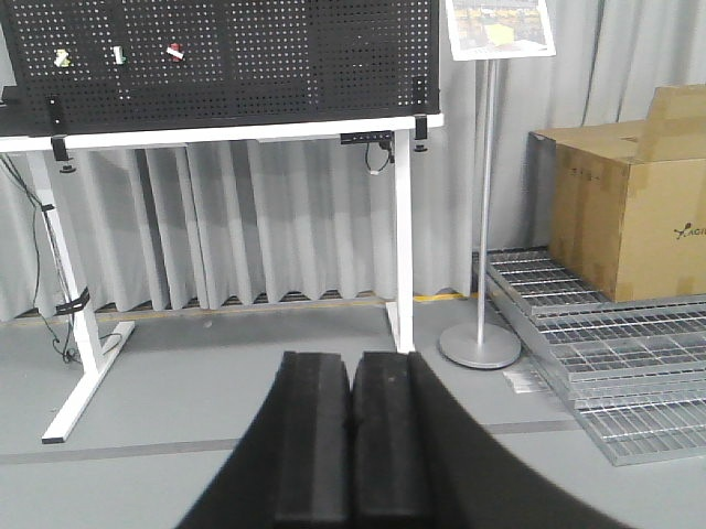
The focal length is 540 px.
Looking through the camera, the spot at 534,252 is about 2.20 metres away.
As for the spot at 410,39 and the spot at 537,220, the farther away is the spot at 537,220.
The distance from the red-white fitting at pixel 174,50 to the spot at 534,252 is 1.54 metres.
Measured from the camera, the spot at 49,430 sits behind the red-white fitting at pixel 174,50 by 0.31 metres.
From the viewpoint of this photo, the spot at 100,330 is 2.17 metres away.
